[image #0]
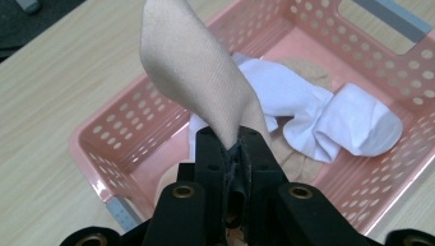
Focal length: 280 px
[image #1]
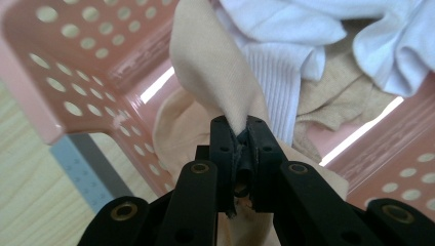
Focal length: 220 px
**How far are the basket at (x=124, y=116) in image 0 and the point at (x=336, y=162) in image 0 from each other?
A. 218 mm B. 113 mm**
A

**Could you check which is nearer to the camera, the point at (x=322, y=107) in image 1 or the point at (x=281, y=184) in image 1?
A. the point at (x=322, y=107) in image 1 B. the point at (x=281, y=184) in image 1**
B

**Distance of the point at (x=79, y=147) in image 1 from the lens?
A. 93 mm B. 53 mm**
A

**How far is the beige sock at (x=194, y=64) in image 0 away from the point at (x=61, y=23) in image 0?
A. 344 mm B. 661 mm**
A

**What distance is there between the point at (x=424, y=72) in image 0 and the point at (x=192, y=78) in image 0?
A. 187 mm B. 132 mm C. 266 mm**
C

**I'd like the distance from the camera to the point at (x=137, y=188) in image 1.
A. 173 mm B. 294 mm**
A

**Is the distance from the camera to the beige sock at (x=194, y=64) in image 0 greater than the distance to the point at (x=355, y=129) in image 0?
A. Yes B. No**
B

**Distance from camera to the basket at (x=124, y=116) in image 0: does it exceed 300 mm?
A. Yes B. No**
B

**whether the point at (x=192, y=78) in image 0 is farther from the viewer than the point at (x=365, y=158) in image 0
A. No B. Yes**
A

